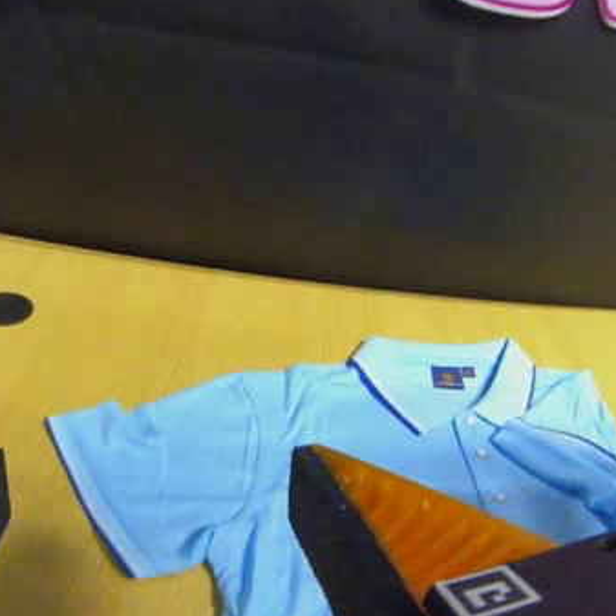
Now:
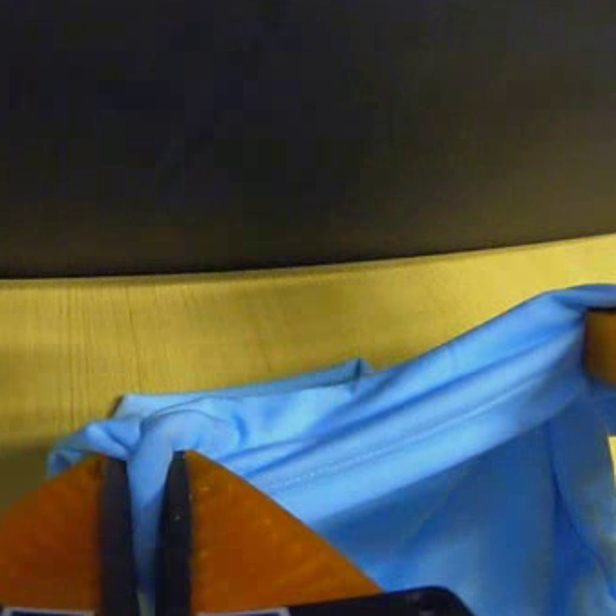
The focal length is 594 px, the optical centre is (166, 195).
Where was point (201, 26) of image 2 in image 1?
[454, 118]
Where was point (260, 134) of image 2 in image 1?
[470, 176]
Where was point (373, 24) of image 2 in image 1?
[522, 123]
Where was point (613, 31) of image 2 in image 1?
out of view
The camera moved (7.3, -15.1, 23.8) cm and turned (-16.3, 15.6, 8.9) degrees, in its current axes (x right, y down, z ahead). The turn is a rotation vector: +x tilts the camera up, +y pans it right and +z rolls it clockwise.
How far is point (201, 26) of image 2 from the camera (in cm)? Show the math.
In image 1: (454, 118)
Lens distortion: too large to triangulate
Depth by eye ≈ 18.2 cm
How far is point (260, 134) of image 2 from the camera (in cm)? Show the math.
In image 1: (470, 176)
Lens distortion: too large to triangulate
Depth by eye ≈ 23.5 cm
